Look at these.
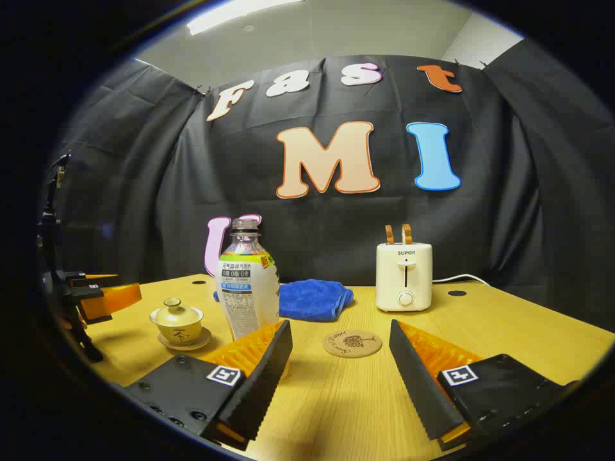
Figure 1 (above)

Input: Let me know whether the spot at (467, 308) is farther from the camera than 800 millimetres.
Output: no
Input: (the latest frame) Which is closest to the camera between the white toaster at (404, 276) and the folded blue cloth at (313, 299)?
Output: the white toaster
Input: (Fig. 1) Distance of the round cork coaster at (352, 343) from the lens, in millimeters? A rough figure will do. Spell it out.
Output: two hundred seventy-five millimetres
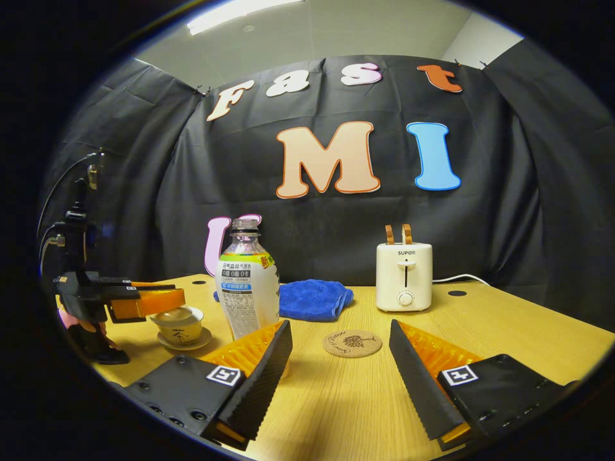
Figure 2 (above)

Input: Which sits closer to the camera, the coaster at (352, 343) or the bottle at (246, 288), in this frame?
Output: the bottle
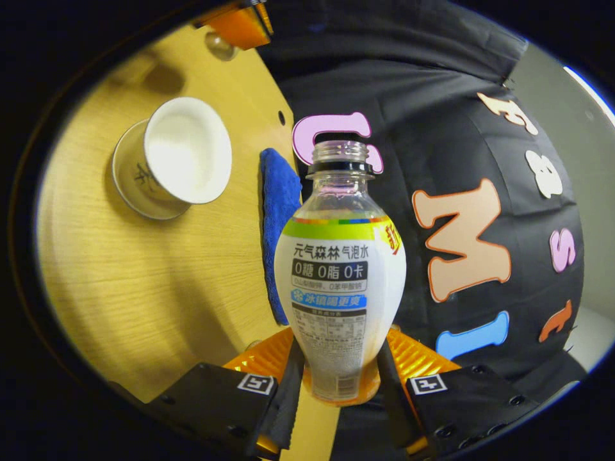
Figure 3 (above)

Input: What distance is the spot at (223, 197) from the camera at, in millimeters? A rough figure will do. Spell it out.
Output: two hundred forty-eight millimetres
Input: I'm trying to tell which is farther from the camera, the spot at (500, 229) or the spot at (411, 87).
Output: the spot at (411, 87)
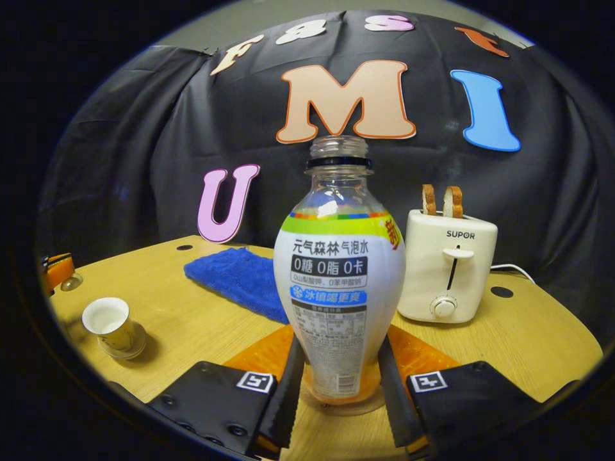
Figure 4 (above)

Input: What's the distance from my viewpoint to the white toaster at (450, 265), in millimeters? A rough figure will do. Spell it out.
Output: two hundred two millimetres
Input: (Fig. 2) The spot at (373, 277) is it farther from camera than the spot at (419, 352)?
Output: yes
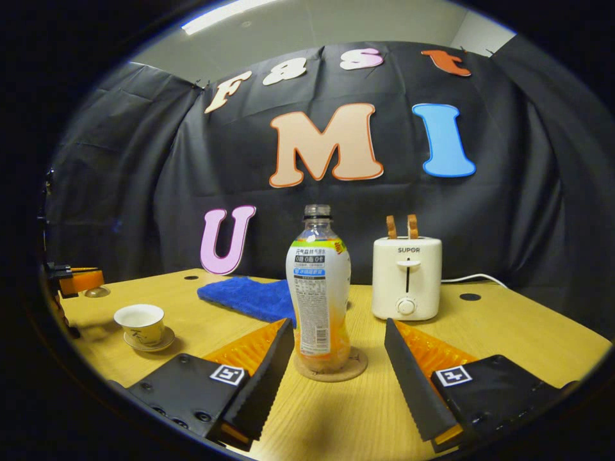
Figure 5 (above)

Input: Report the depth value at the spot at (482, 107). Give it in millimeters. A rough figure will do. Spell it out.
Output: three hundred seventy-nine millimetres
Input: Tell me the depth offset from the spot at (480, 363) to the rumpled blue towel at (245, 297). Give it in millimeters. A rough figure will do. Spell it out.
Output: three hundred sixty-one millimetres
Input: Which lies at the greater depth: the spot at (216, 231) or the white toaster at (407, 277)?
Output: the spot at (216, 231)
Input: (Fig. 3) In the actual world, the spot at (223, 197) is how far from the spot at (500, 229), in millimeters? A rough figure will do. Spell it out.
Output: seven hundred sixty-five millimetres
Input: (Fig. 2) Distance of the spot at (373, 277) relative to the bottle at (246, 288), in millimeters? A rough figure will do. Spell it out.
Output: five hundred sixty-five millimetres
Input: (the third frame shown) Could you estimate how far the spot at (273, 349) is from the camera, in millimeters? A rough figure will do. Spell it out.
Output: one hundred one millimetres
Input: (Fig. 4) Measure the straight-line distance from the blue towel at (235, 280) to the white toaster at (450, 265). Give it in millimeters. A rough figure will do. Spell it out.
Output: three hundred thirty-one millimetres
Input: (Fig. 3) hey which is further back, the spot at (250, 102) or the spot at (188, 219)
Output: the spot at (250, 102)
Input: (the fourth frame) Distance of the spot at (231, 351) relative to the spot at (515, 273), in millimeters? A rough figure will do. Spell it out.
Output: six hundred seventy-four millimetres
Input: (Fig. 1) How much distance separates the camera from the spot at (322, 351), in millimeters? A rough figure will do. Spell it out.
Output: two hundred sixty-five millimetres
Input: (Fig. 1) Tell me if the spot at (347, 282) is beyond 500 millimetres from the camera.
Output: yes
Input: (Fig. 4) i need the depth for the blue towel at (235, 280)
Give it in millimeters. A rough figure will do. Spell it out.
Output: three hundred thirty-two millimetres
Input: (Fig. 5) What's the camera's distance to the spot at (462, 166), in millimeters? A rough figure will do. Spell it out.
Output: four hundred forty-four millimetres
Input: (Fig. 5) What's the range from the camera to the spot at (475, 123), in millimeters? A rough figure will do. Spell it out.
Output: four hundred three millimetres
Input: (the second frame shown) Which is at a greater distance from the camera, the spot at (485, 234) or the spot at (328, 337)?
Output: the spot at (485, 234)
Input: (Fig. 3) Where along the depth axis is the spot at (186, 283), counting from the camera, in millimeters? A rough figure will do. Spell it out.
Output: one hundred fifty-five millimetres
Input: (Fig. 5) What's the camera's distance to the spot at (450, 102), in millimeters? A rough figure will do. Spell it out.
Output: four hundred thirty-seven millimetres
